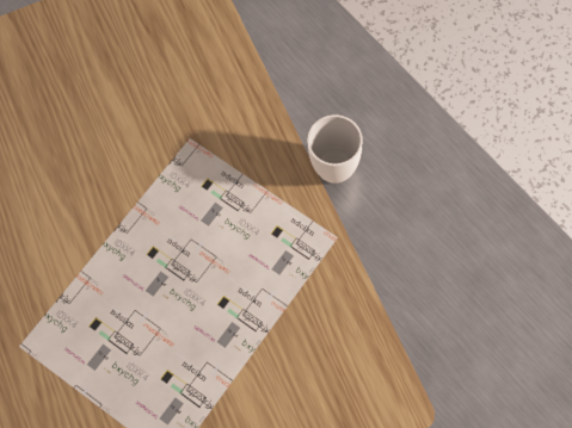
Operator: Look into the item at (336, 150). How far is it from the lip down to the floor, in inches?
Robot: 3
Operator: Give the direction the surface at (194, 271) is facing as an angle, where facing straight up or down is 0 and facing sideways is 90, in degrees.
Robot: 0
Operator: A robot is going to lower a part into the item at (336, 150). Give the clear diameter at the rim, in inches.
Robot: 2
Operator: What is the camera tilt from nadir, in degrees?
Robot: 19
